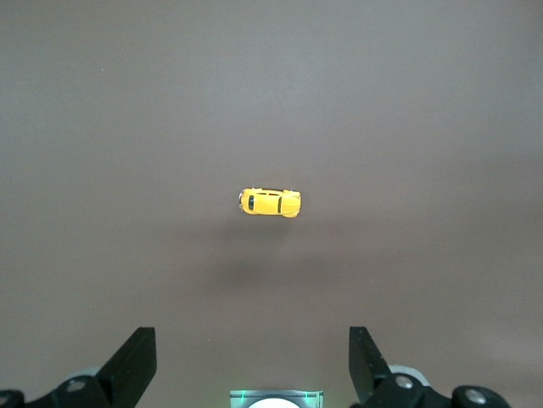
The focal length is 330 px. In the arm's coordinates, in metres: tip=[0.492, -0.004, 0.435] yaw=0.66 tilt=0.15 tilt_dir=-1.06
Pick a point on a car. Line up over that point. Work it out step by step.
Car: pixel (270, 202)
Spot straight below the gripper: (273, 185)
Offset right in the picture ≈ -0.006 m
Offset up in the picture ≈ -0.024 m
Picture right, in the arm's axes = (cos(yaw), sin(yaw)) = (cos(0.66), sin(0.66)) = (0.790, 0.613)
Picture up, in the arm's axes = (-sin(yaw), cos(yaw)) = (-0.613, 0.790)
Move = offset right × picture right + offset up × picture up = -0.006 × (0.790, 0.613) + (-0.024) × (-0.613, 0.790) = (0.010, -0.023) m
Goal = tip + move = (0.492, -0.004) + (0.010, -0.023) = (0.502, -0.027) m
Length of the move = √(0.010² + (-0.023)²) = 0.025 m
Already lined up (within 0.02 m)? 0.025 ≥ 0.02, so no
